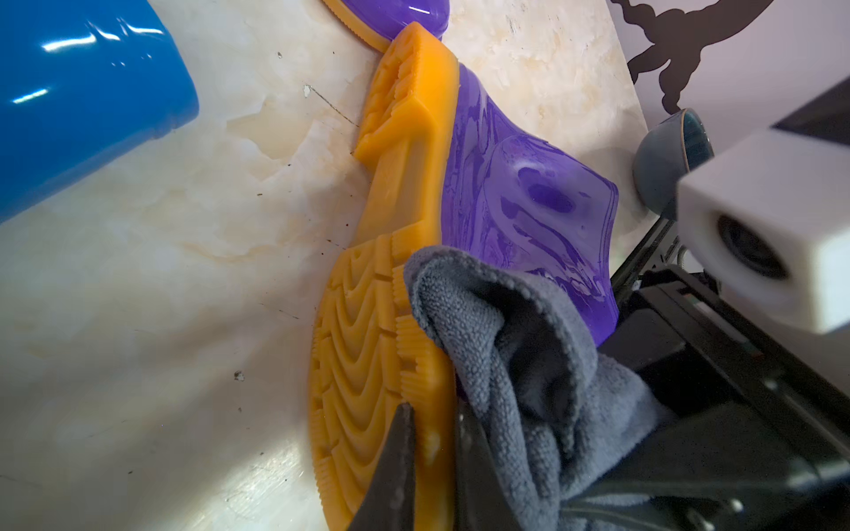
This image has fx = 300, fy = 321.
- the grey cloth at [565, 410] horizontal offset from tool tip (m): 0.039 to the right
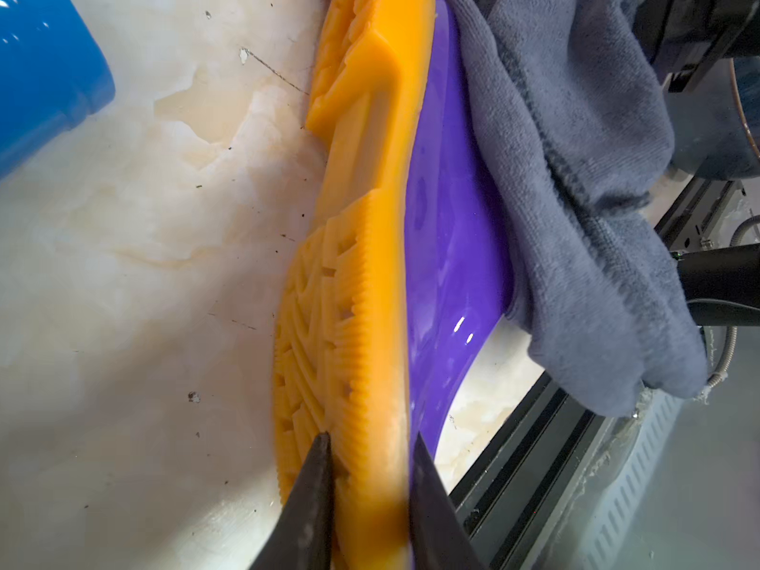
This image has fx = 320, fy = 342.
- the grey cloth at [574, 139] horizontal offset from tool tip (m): 0.112 to the right
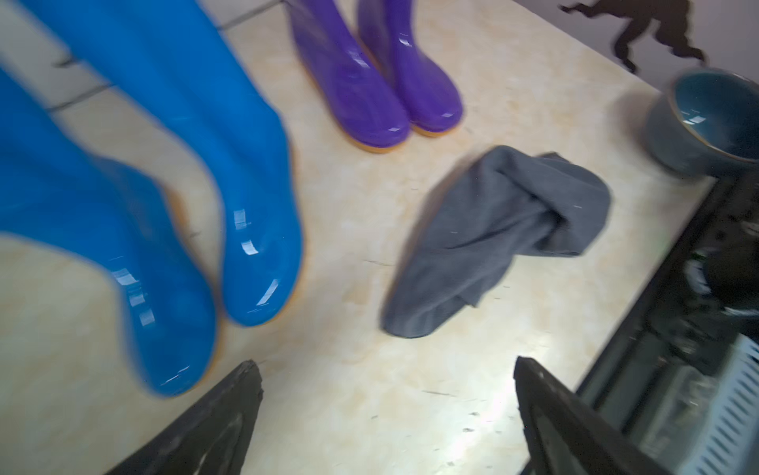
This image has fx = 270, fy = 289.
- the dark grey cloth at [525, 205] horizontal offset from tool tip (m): 0.161 to the right
